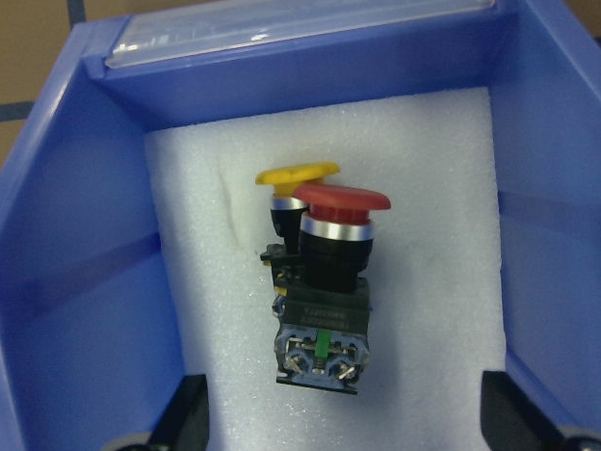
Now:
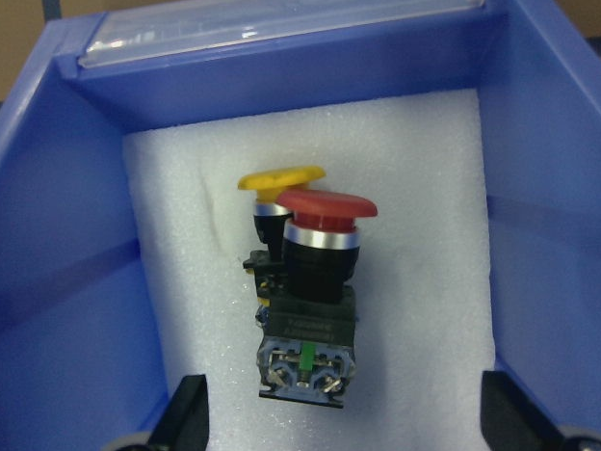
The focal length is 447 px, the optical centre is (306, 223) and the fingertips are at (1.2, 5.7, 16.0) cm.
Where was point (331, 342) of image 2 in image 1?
[346, 330]
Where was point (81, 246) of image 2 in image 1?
[106, 238]
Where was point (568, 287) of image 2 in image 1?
[577, 279]
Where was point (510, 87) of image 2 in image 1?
[521, 85]
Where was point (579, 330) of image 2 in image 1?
[587, 320]
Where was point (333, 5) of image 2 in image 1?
[347, 7]
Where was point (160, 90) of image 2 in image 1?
[181, 89]
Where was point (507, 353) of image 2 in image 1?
[517, 346]
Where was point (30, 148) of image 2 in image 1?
[60, 146]
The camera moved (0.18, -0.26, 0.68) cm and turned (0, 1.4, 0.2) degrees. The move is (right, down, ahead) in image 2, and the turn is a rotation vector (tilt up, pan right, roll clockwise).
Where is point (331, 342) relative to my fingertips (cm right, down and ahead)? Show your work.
Same point in image 1: (346, 330)
Lens distortion: small
Without the rotation = (346, 330) rotated by (0, -1.4, -0.2) degrees = (335, 330)
Shift in y = 330 − 342 = -12 px
Pixels from centre = 330 − 223 = 107 px
Depth = (focal length × move down − pixels from centre × move ahead) ÷ shift = (447 × (-0.26) − 107 × 0.68) ÷ (-12) = (-116.22 − 72.76) ÷ (-12) = -188.98 ÷ (-12) = 15.7 cm
Right of the camera = (x − centre x) × depth ÷ focal length = (331 − 306) × 15.7 ÷ 447 = 0.9 cm
Down from the camera = (y − centre y) × depth ÷ focal length = (342 − 223) × 15.7 ÷ 447 = 4.2 cm
Offset = (right, down, depth) − fingertips = (0.9, 4.2, 15.7) − (1.2, 5.7, 16.0) = (-0.3, -1.5, -0.3) cm
Between the fingers? maybe
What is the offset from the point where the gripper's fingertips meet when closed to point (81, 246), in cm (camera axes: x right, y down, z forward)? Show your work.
Same point in image 1: (106, 238)
Lens distortion: small
Without the rotation = (106, 238) rotated by (0, -1.4, -0.2) degrees = (93, 239)
Shift in x = 93 − 81 = 12 px
Pixels from centre = 93 − 306 = -213 px
Depth = (focal length × move right − pixels from centre × move ahead) ÷ shift = (447 × 0.18 − (-213) × 0.68) ÷ 12 = (80.46 − (-144.84)) ÷ 12 = 225.3 ÷ 12 = 18.8 cm
Right of the camera = (x − centre x) × depth ÷ focal length = (81 − 306) × 18.8 ÷ 447 = -9.5 cm
Down from the camera = (y − centre y) × depth ÷ focal length = (246 − 223) × 18.8 ÷ 447 = 1.0 cm
Offset = (right, down, depth) − fingertips = (-9.5, 1.0, 18.8) − (1.2, 5.7, 16.0) = (-10.7, -4.7, 2.8) cm
Between the fingers? no
